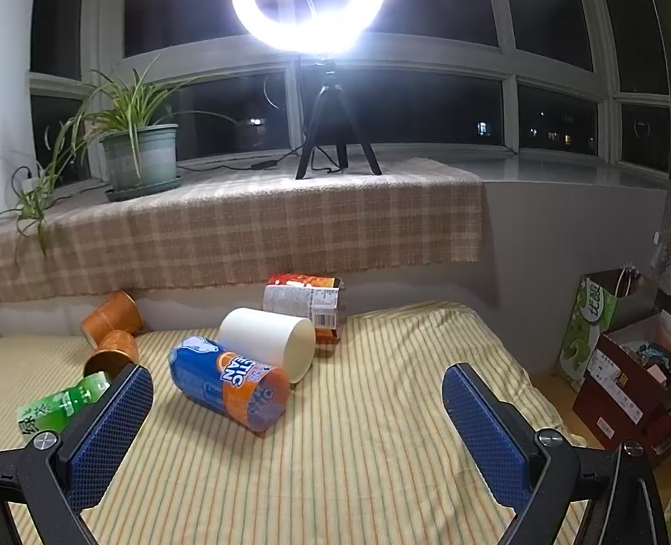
Prompt: Please tell me the depth of pixel <236, 66> as seen from the camera. Use inches. Number only.
Response: 38.2

Prompt: Please tell me the depth of pixel <101, 519> as seen from the camera. Use inches. Number only.
Response: 7.1

Prompt: Please tell me the depth of pixel <462, 153> as seen from the camera. Use inches. Number only.
Response: 47.1

